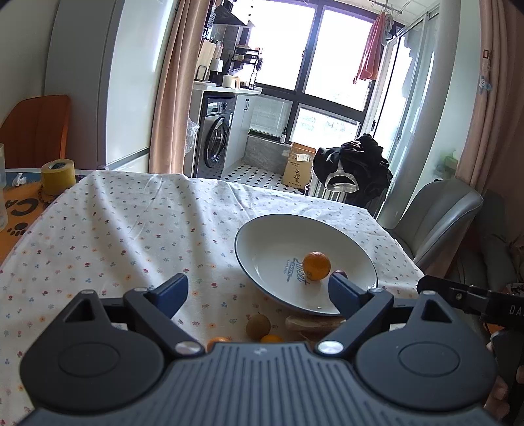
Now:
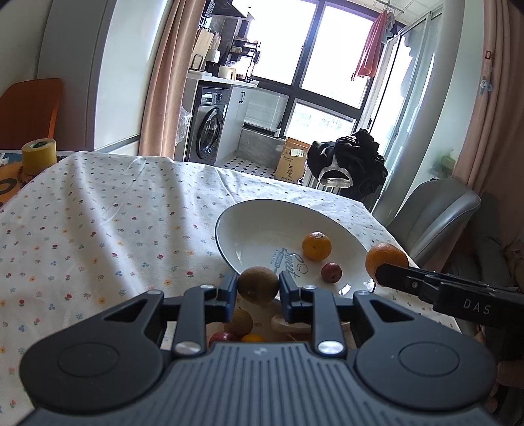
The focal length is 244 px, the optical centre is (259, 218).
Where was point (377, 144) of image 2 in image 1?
[381, 148]
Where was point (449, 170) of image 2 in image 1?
[452, 170]
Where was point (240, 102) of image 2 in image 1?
[245, 110]
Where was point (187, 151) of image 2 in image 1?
[196, 161]
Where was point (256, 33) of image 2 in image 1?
[257, 40]
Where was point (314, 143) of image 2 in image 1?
[320, 149]
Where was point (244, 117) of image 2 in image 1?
[249, 124]
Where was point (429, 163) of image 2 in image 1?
[433, 164]
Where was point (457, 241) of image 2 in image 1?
[462, 240]
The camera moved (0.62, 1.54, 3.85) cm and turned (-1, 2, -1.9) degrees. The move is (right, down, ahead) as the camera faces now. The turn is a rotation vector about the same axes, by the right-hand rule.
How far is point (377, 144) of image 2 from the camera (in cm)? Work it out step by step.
Same point in image 1: (381, 148)
Lens distortion: too large to triangulate
Depth ≈ 117.8 cm
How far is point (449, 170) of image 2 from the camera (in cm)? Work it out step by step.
Same point in image 1: (452, 170)
Lens distortion: too large to triangulate
Depth ≈ 104.6 cm
